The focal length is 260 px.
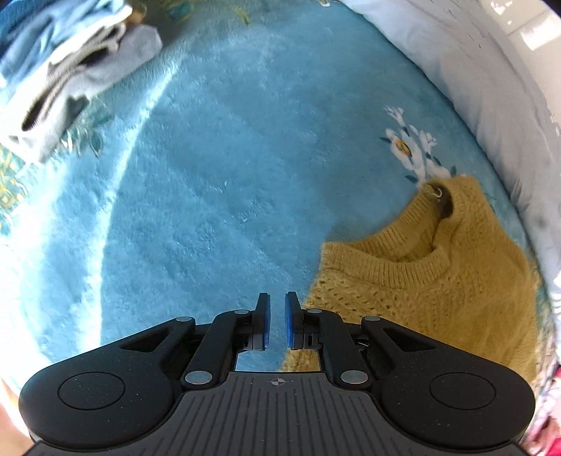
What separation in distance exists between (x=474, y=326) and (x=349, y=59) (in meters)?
0.373

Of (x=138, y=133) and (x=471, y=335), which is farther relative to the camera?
(x=471, y=335)

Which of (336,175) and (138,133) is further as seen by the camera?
(336,175)

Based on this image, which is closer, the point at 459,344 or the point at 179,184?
the point at 179,184

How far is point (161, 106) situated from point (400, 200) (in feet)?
0.842

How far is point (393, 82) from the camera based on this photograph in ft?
0.925

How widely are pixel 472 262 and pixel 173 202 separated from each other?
0.329 m

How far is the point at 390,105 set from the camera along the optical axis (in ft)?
0.899

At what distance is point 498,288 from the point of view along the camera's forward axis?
0.897ft

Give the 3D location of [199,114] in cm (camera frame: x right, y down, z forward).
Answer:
(-7.1, -11.4, 20.9)

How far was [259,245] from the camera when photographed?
21.1cm

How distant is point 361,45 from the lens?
0.277 metres

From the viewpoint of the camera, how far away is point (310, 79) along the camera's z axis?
0.806ft

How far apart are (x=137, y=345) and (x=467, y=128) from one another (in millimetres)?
488

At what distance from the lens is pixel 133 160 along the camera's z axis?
188mm

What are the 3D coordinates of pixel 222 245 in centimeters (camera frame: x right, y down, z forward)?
(-4.4, 0.3, 20.2)

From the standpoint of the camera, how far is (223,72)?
0.220 meters

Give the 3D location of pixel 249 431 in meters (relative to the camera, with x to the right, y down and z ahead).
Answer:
(-0.006, 0.040, 0.045)

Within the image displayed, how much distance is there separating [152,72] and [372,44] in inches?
11.74

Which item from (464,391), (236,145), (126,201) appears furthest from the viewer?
(236,145)

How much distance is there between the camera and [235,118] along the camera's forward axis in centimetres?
21.7

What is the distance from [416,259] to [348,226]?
8.1 centimetres

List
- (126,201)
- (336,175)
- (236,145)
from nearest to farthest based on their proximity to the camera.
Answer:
(126,201) → (236,145) → (336,175)
